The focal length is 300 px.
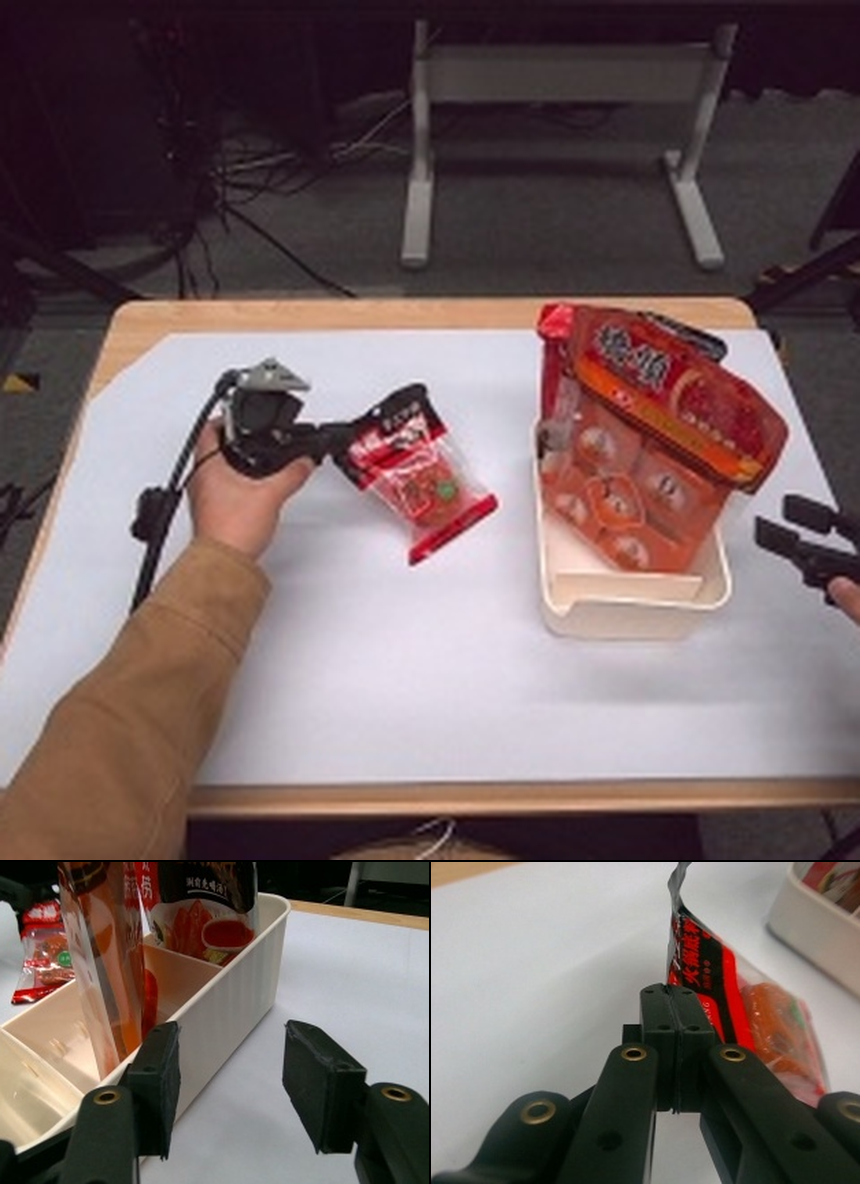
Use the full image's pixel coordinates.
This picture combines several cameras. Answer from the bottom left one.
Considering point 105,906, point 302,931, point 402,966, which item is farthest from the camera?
point 302,931

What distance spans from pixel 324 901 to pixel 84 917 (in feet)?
6.81

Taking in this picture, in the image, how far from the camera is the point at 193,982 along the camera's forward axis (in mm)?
241

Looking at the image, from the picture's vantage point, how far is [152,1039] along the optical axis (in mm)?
92

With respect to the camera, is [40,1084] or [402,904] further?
[402,904]

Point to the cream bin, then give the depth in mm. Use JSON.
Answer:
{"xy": [239, 990], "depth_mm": 188}

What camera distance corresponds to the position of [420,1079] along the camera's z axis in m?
0.21

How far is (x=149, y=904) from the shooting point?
0.829ft

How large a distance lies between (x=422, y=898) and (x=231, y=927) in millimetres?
2112

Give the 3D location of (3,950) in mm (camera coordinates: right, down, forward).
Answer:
(-303, -104, 416)

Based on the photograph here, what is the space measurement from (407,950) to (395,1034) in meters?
0.13

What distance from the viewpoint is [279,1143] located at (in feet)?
0.61

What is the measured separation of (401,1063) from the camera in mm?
220

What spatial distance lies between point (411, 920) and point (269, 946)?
314 millimetres

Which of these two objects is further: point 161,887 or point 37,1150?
point 161,887

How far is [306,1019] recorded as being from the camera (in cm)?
26.0

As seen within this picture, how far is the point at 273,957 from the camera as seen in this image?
217 mm

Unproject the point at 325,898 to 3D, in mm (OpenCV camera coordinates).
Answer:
(706, -795, 1911)
